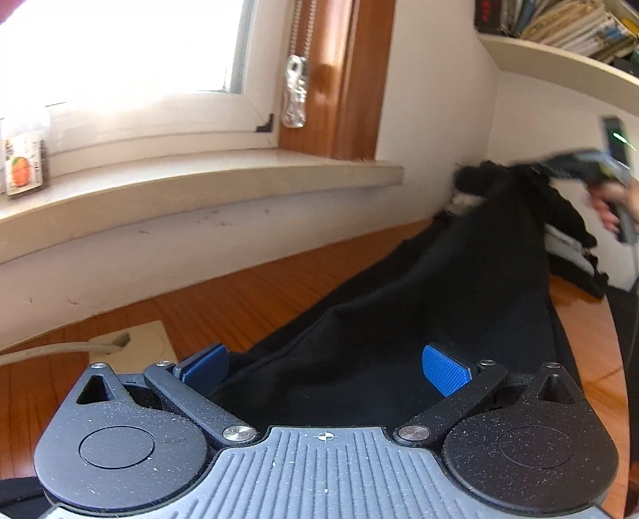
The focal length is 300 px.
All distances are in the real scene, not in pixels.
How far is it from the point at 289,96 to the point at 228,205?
0.17 metres

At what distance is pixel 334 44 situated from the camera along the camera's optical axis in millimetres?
280

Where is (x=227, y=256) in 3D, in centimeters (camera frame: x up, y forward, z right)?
(1.7, 29.5, -10.1)

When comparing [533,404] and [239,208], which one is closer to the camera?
[533,404]

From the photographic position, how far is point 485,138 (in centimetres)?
73.4

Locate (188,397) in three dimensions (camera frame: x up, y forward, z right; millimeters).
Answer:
(-36, 74, -40)

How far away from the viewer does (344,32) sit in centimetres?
26.7

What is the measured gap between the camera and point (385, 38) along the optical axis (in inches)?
11.41

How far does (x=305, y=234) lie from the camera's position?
0.36 m

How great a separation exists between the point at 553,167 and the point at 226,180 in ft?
1.51

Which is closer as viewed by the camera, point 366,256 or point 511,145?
point 366,256

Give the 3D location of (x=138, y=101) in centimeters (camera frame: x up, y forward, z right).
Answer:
(18.3, 23.4, -20.1)

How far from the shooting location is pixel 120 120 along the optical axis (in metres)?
0.23

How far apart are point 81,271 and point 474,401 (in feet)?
0.89

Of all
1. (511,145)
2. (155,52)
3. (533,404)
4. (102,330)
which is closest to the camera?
(533,404)

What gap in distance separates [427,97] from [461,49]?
0.665 ft

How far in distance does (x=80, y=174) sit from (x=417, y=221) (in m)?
0.55

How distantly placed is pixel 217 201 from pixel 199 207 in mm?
16

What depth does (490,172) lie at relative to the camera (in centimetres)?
60.2

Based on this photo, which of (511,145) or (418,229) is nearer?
(418,229)

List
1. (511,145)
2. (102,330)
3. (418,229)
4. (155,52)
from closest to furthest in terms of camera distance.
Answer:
(102,330), (155,52), (418,229), (511,145)

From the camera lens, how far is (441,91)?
0.48 m

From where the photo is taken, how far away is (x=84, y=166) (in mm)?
216
